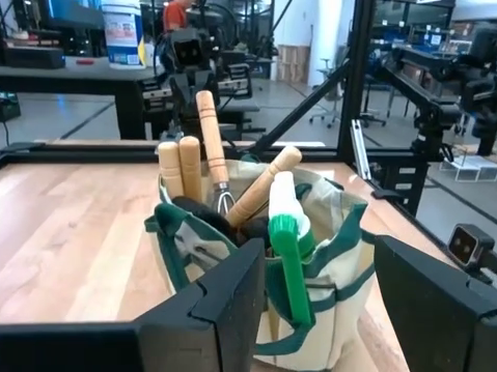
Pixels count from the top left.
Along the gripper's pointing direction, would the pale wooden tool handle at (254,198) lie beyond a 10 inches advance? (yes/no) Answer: no
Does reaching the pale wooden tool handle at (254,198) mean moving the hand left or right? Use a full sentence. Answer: To reach the pale wooden tool handle at (254,198), the hand has to go left.
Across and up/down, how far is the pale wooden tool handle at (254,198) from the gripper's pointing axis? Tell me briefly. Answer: You'd move 1.5 inches left and 2.0 inches down.
